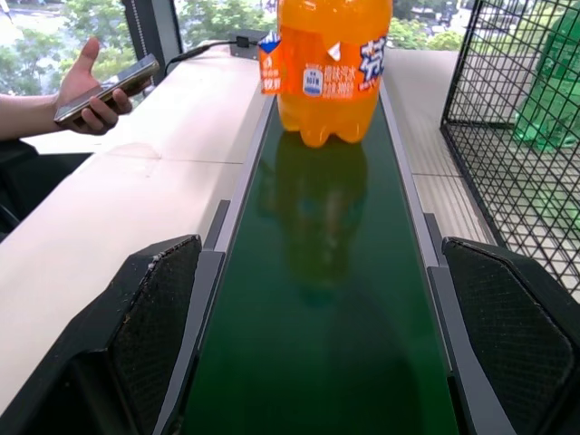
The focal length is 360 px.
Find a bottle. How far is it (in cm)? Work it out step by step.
Position in the image: (334, 73)
Opposite edges: (261, 73), (381, 73)
Apparent size = 381 − 261 = 120 px
Real size ≈ 7.4 cm
Depth = focal length × real size / apparent size = 360 × 7.4 / 120 = 22.2 cm
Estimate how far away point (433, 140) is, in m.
0.377
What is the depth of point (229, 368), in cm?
12.6
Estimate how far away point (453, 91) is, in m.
0.371
